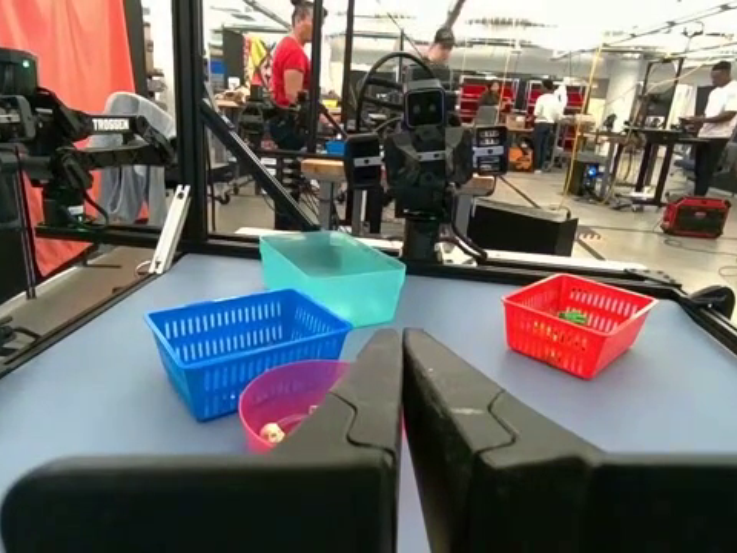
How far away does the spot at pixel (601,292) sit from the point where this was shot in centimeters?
60.2 cm
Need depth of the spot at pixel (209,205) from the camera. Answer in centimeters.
78.5 cm
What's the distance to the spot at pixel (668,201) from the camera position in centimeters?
379.7 cm
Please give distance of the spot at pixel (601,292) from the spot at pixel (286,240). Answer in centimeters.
41.6 cm
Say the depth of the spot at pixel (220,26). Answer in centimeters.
333.5 cm
